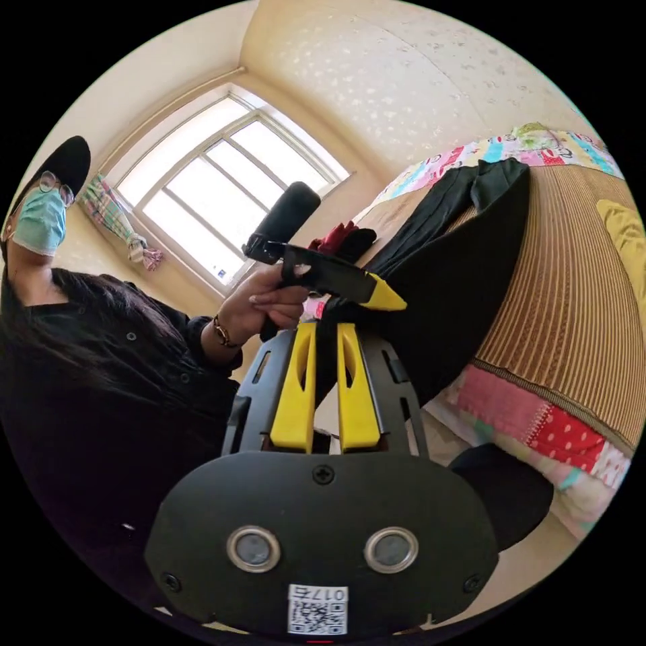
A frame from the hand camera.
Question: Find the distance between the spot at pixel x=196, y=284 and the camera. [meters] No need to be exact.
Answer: The spot at pixel x=196, y=284 is at a depth of 1.5 m.

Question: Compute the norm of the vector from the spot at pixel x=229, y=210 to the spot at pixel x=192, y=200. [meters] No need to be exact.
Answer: The straight-line distance between the spot at pixel x=229, y=210 and the spot at pixel x=192, y=200 is 0.4 m.

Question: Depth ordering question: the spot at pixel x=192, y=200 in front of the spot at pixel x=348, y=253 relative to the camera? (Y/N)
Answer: N

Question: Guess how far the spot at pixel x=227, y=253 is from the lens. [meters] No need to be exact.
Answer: The range from the camera to the spot at pixel x=227, y=253 is 1.6 m.

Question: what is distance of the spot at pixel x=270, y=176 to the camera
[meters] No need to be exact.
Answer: Seen from the camera, the spot at pixel x=270, y=176 lies at a depth of 1.6 m.

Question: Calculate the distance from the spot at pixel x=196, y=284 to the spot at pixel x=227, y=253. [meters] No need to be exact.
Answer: The direct distance between the spot at pixel x=196, y=284 and the spot at pixel x=227, y=253 works out to 0.4 m.

